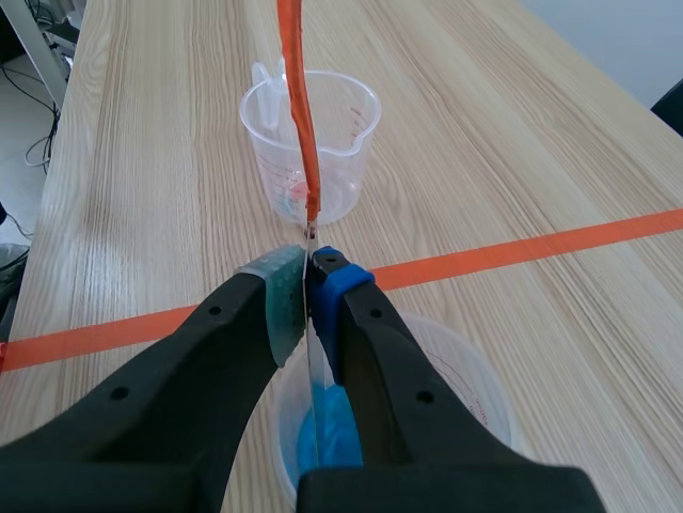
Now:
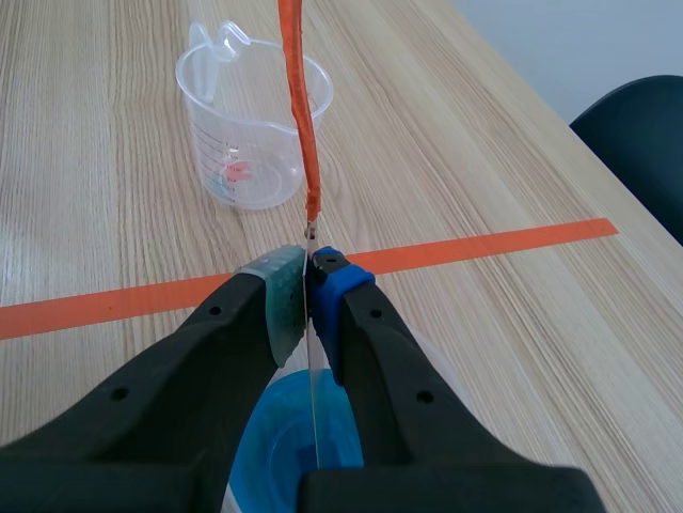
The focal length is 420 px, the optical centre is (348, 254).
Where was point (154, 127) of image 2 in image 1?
[228, 157]
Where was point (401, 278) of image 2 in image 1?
[460, 283]
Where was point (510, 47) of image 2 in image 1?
[584, 29]
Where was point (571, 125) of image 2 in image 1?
[653, 109]
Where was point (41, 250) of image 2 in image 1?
[141, 272]
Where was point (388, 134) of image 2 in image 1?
[446, 140]
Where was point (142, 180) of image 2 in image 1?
[220, 205]
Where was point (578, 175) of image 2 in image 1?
[660, 162]
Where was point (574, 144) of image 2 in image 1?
[656, 129]
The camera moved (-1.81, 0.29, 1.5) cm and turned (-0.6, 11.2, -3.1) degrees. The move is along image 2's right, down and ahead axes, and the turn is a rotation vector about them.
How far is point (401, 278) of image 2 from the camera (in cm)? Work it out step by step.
Same point in image 1: (460, 283)
Lens distortion: small
With the camera's turn undone = (460, 283) rotated by (0.6, -11.2, 3.1) degrees = (374, 281)
Shift in x = 374 - 401 = -27 px
Pixels from centre = 374 - 348 = 26 px
Depth = (focal length * move right - pixels from centre * move ahead) / shift = (420 * (-1.81) - 26 * 1.5) / (-27) = (-760.2 - 39) / (-27) = -799.2 / (-27) = 29.6 cm
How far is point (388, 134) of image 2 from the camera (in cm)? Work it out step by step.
Same point in image 1: (446, 140)
Lens distortion: small
With the camera's turn undone = (446, 140) rotated by (0.6, -11.2, 3.1) degrees = (368, 142)
Shift in x = 368 - 388 = -20 px
Pixels from centre = 368 - 348 = 20 px
Depth = (focal length * move right - pixels from centre * move ahead) / shift = (420 * (-1.81) - 20 * 1.5) / (-20) = (-760.2 - 30) / (-20) = -790.2 / (-20) = 39.5 cm
